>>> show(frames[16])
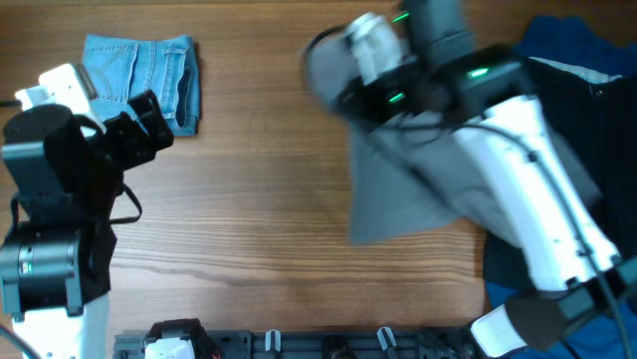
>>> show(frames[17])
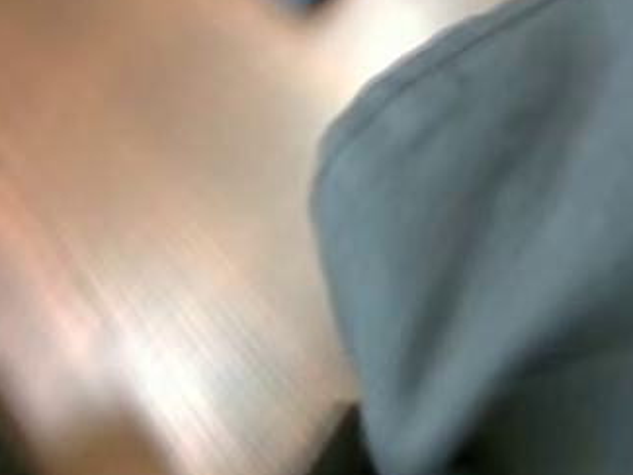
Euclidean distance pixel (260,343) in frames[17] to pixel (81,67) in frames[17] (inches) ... 12
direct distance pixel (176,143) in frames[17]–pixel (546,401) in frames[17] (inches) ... 13
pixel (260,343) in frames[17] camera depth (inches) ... 17
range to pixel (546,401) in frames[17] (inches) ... 13
